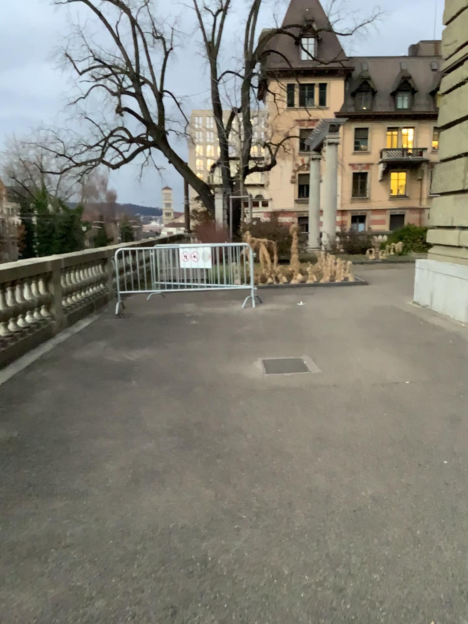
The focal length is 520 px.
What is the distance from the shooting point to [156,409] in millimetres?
4277

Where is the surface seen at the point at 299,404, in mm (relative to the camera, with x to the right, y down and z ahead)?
(547, 815, 4242)

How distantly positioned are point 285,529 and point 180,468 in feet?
2.99

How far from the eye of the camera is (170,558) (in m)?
2.33

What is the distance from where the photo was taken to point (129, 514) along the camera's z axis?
2697 millimetres

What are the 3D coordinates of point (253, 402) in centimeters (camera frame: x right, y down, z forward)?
(17, 82, 437)

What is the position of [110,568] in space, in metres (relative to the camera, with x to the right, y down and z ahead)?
(-0.54, 1.16, 2.28)

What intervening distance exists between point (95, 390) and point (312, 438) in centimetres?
224

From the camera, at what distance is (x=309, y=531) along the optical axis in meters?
2.47

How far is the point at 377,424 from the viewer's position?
374cm

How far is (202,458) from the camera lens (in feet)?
10.9

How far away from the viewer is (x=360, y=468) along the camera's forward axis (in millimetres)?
3082

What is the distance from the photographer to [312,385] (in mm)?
4719

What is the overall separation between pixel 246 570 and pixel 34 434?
225cm

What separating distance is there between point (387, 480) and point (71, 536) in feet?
5.63

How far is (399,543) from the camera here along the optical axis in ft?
7.72
